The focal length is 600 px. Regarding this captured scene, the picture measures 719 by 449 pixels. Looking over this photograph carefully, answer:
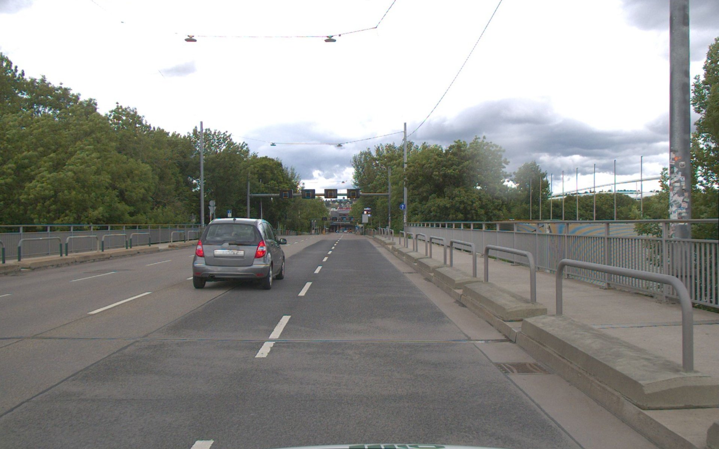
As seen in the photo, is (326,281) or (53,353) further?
(326,281)

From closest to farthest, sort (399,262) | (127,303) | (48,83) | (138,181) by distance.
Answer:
(127,303) < (399,262) < (138,181) < (48,83)

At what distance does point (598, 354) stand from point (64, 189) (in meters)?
34.0

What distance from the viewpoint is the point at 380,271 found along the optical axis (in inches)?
764

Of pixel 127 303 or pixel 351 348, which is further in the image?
pixel 127 303

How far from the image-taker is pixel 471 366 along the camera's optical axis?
6.58m

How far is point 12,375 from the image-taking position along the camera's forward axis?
5.97 meters

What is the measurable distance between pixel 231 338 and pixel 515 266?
1223 cm

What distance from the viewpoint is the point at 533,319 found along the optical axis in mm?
7560

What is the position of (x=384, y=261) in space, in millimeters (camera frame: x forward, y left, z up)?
(25222, -787, -1611)

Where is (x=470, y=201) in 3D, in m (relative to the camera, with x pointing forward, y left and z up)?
(49.30, -8.59, 1.52)

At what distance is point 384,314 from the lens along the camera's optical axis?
405 inches

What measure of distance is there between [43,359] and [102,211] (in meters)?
30.9

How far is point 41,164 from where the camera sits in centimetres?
3499

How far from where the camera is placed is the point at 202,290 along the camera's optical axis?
1342cm

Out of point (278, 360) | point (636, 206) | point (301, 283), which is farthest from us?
point (301, 283)

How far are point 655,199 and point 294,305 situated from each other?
319 inches

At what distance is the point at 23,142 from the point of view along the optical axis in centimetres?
3499

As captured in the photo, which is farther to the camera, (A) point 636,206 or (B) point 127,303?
(A) point 636,206

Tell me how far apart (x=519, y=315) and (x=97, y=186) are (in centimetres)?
3274

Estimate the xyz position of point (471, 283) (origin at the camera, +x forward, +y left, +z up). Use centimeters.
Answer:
(1270, -223, -126)

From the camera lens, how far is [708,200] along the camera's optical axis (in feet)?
37.8

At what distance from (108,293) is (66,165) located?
2767 centimetres
